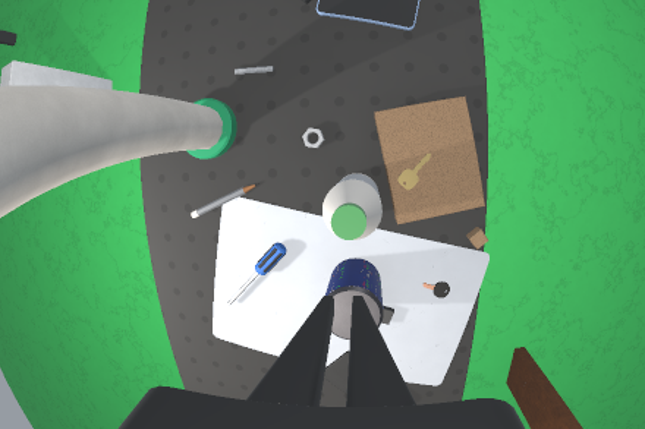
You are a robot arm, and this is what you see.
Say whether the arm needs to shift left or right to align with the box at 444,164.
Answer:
Right.
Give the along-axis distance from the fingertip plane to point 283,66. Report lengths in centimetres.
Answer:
30.5 cm.
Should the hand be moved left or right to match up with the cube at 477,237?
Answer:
Right.
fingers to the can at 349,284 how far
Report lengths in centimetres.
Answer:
21.1 cm.
